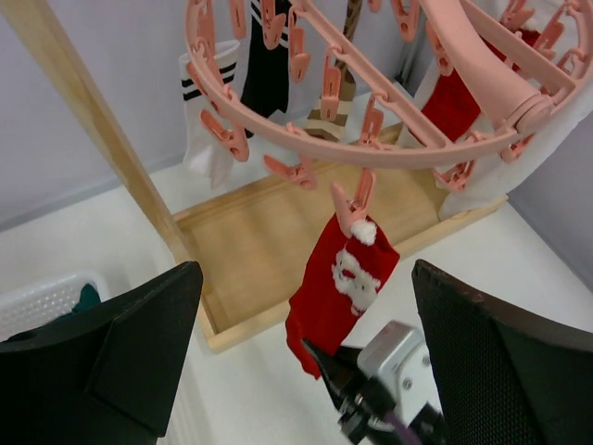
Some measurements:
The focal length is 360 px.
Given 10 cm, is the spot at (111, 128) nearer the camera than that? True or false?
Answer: false
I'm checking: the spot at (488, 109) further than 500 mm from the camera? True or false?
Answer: false
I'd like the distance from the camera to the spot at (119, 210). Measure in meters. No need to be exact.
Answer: 0.68 m
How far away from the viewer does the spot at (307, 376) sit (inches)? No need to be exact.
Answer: 21 in
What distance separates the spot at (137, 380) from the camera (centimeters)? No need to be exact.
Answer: 10 cm
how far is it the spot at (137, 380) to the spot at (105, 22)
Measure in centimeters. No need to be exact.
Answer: 55 cm
